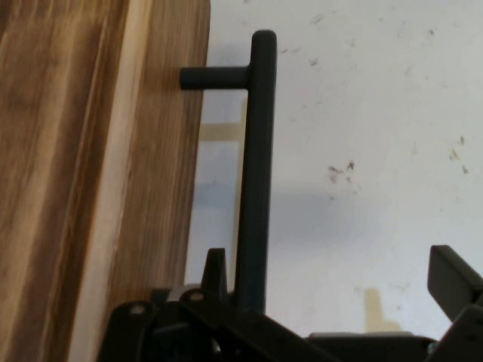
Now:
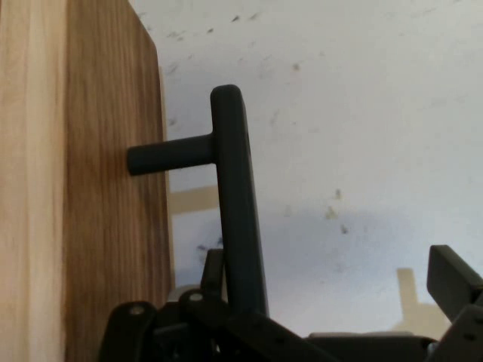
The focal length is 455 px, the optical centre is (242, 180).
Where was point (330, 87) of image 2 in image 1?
[462, 53]
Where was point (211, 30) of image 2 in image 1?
out of view
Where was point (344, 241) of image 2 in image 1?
[463, 179]
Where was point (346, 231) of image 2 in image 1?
[465, 171]
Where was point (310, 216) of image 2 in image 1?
[434, 155]
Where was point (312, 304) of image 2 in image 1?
[429, 225]
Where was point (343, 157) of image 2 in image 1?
[469, 111]
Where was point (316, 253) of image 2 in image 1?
[437, 185]
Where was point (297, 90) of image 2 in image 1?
[432, 51]
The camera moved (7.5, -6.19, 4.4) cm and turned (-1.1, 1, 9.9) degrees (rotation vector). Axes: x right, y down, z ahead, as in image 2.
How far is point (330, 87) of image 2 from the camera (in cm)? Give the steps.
In image 1: (462, 53)
Lens distortion: small
Corrected for the turn = (462, 53) rotated by (1.1, -1, -9.9) degrees = (428, 9)
Disparity in x = 428 − 330 = 98 px
Pixels from centre = 428 − 242 = 186 px
Depth = (focal length × move right − pixels from centre × move ahead) / disparity = (455 × 7.5 − 186 × 4.4) / 98 = (3412.5 − 818.4) / 98 = 2594.1 / 98 = 26.5 cm
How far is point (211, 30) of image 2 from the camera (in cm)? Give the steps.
In image 1: out of view, so can't triangulate
Depth by eye ≈ 30.2 cm
